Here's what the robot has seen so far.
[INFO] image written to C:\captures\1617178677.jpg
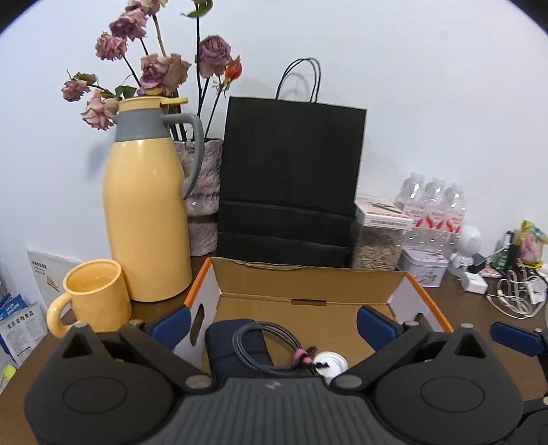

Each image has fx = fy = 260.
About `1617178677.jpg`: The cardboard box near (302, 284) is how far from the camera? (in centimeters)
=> 39.7 cm
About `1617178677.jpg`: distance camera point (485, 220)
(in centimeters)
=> 53.6 cm
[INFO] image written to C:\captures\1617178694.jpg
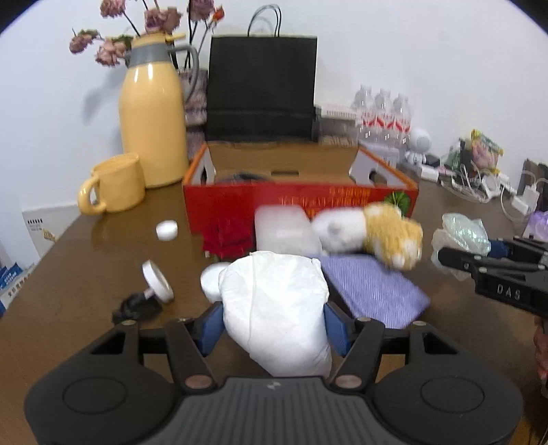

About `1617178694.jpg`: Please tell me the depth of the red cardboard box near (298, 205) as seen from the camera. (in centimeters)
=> 31.6 cm
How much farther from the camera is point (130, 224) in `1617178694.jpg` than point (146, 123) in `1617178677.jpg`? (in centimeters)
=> 5.6 cm
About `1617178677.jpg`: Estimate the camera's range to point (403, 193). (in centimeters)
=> 52.5 cm
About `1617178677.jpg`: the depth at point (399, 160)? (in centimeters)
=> 50.9 cm
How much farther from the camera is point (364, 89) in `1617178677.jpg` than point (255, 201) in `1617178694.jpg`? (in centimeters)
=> 14.6 cm
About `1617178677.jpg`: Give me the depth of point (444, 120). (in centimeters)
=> 45.1 cm
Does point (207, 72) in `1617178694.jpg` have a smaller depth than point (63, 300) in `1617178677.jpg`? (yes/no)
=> No
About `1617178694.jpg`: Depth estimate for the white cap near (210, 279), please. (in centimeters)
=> 23.3 cm
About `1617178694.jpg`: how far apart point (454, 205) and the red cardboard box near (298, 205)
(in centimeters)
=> 42.2 cm
